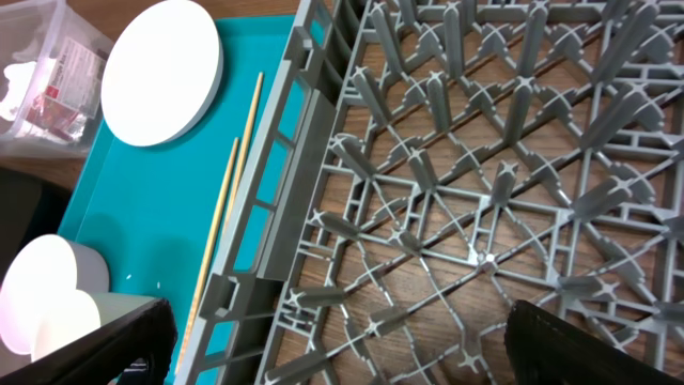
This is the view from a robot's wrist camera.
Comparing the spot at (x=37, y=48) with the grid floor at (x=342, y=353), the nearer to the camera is the grid floor at (x=342, y=353).
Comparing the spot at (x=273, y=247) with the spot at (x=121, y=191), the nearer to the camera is the spot at (x=273, y=247).
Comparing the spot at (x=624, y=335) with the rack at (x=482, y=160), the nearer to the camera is the spot at (x=624, y=335).
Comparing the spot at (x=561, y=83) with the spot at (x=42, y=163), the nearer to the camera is the spot at (x=561, y=83).
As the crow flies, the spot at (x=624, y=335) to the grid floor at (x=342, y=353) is 187 millimetres.
